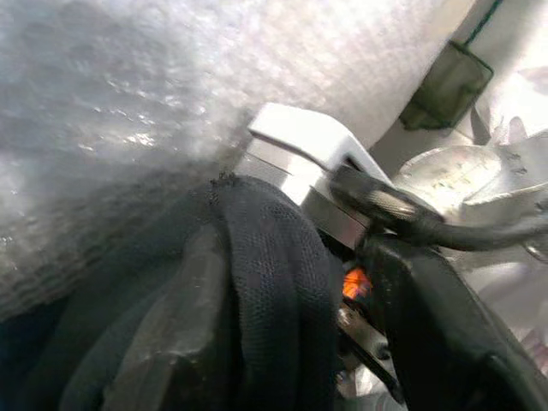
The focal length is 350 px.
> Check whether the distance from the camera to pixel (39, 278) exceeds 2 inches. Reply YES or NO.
YES
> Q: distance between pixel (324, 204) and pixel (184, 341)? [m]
Best guess: 0.063 metres.
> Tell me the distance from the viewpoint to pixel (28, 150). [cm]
That's 9.6 centimetres.
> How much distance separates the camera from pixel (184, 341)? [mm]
56 millimetres from the camera.
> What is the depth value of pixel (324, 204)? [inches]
4.2 inches from the camera.
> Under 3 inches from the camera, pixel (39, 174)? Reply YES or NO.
NO
